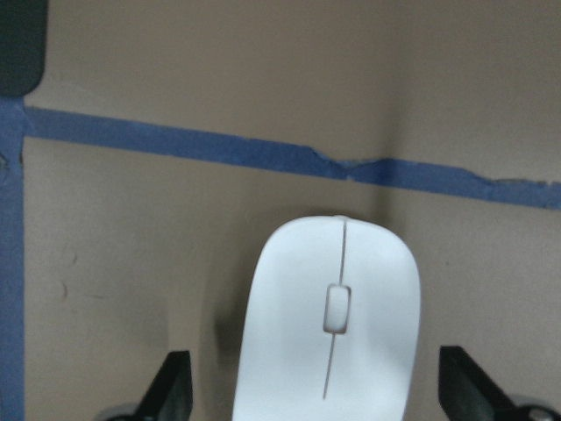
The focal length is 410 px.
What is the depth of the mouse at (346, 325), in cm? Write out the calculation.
Actual span ≈ 5.6 cm
Endpoints: (246, 312), (417, 335)
Apparent span = √((417 - 246)² + (335 - 312)²) = 173 px
Depth = focal length × actual span / apparent span = 410 × 5.6 / 173 = 13.3 cm
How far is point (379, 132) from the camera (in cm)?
13.8
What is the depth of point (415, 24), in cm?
13.0
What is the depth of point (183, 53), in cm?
13.2
